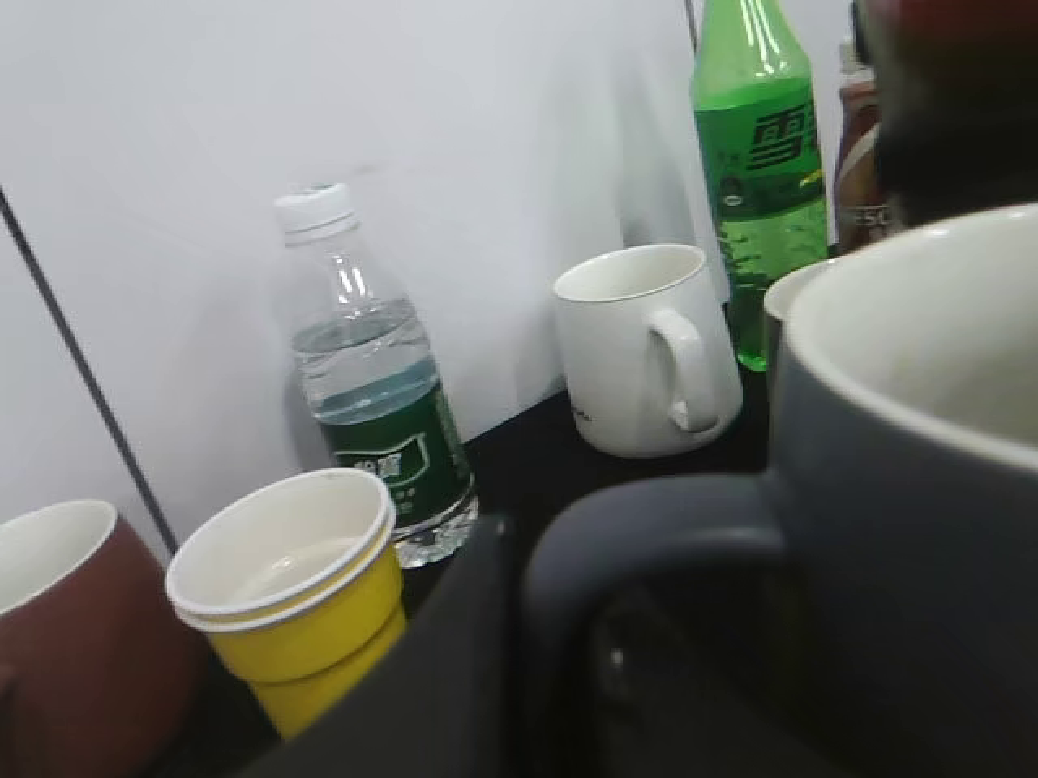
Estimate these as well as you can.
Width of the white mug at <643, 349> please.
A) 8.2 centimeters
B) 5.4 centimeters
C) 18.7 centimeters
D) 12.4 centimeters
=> A
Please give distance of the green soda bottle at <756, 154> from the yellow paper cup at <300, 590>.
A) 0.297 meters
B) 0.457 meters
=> A
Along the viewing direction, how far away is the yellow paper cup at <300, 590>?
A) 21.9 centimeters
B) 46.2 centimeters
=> A
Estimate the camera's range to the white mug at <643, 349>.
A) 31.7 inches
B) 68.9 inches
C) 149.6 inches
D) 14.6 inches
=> D
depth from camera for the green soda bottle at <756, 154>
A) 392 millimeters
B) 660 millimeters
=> A
